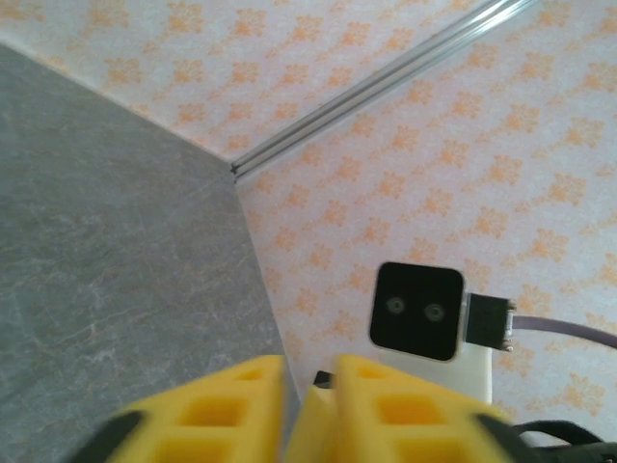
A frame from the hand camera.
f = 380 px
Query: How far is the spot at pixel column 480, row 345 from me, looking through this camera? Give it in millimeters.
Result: Close to 166 millimeters.
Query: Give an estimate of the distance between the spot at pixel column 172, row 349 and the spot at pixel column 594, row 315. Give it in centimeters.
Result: Just about 60.1 centimeters.
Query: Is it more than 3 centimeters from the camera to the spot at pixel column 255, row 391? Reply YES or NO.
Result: YES.
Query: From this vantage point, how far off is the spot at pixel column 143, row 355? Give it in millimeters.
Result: It's roughly 415 millimeters from the lens.
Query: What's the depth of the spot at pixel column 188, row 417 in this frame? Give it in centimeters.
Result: 6.8 centimeters, roughly.
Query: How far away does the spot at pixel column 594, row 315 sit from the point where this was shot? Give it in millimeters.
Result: Roughly 560 millimeters from the viewpoint.
